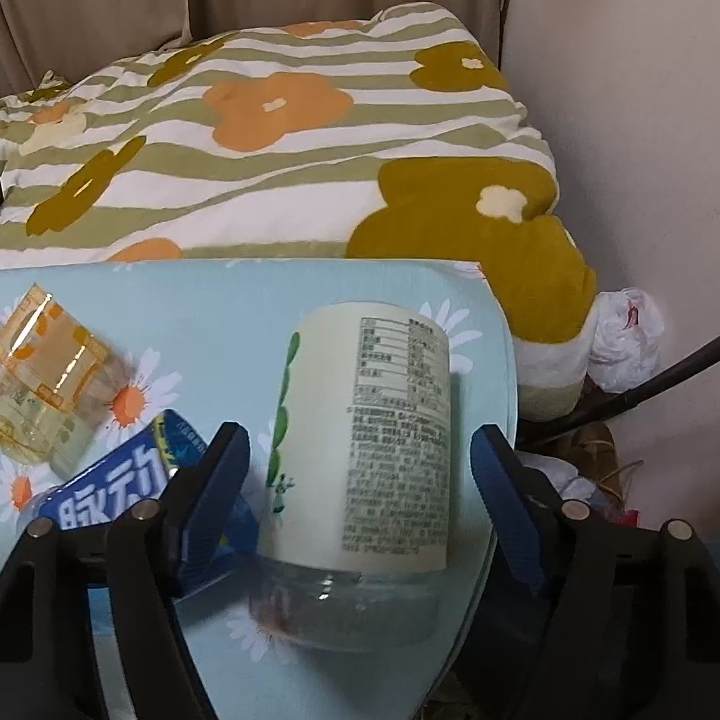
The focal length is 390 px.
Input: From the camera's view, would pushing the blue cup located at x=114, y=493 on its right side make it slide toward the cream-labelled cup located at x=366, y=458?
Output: no
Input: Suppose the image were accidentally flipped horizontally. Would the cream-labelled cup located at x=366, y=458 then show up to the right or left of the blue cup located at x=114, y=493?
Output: left
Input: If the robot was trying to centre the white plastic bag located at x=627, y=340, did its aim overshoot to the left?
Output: yes
